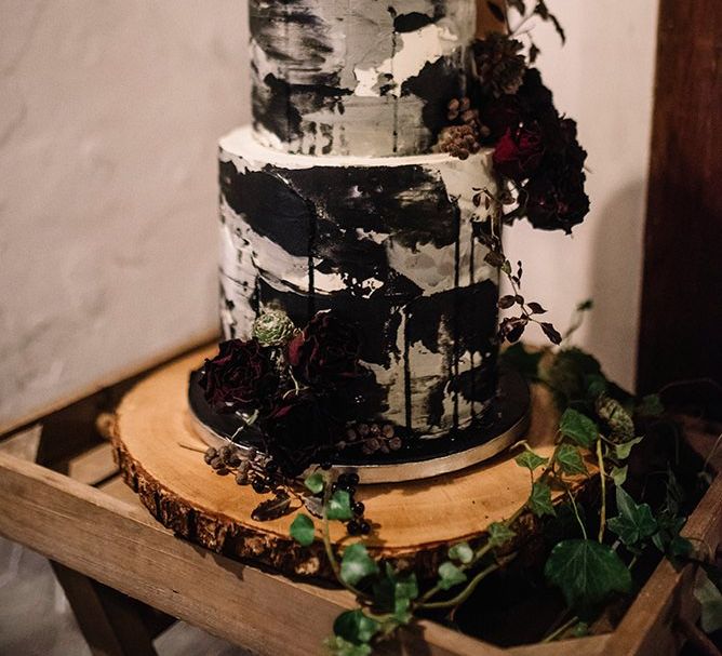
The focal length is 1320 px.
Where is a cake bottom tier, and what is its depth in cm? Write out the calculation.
Position in the image: (370, 267)
Opposite edges: (221, 148), (495, 366)
Apparent span = √((495 − 221)² + (366 − 148)²) = 350 px
Physical span ≈ 26.0 cm
Distance from the camera = focal length × physical span ÷ apparent span = 1320 × 26.0 ÷ 350 = 98.1 cm
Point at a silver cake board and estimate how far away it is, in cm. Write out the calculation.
Position in the image: (415, 451)
Opposite edges: (201, 438), (525, 431)
Apparent span = √((525 − 201)² + (438 − 431)²) = 324 px
Physical span ≈ 25.0 cm
Distance from the camera = focal length × physical span ÷ apparent span = 1320 × 25.0 ÷ 324 = 101.9 cm
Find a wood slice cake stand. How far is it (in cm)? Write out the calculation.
Position in the image: (269, 541)
Opposite edges: (120, 464), (580, 483)
Apparent span = √((580 − 120)² + (483 − 464)²) = 460 px
Physical span ≈ 33.9 cm
Distance from the camera = focal length × physical span ÷ apparent span = 1320 × 33.9 ÷ 460 = 97.3 cm
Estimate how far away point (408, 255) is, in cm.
96.6
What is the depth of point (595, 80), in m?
1.349
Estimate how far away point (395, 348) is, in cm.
98.5
